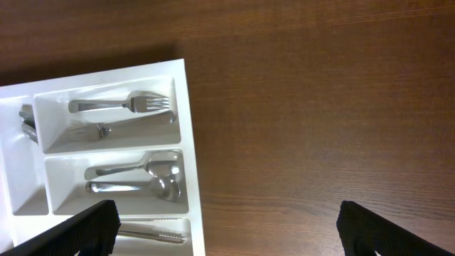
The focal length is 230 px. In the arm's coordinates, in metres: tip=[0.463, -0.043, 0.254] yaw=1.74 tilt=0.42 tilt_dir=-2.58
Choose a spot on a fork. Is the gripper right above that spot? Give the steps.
Fork: pixel (141, 104)
Spot straight below the gripper: (255, 142)
Error right in the image: about -0.188 m
Error up in the image: about 0.059 m
Image right, in the arm's axes = (cos(yaw), sin(yaw)) = (cos(1.74), sin(1.74)) = (-0.168, 0.986)
Image up, in the arm's axes = (-sin(yaw), cos(yaw)) = (-0.986, -0.168)
Move = error right * image right + error up * image up = -0.188 * (-0.168, 0.986) + 0.059 * (-0.986, -0.168) = (-0.027, -0.195) m
Target = tip + move = (0.463, -0.043) + (-0.027, -0.195) = (0.436, -0.238) m
Length of the move = sqrt((-0.027)^2 + (-0.195)^2) = 0.197 m
Lined up (within 0.02 m)? 0.197 >= 0.02, so no
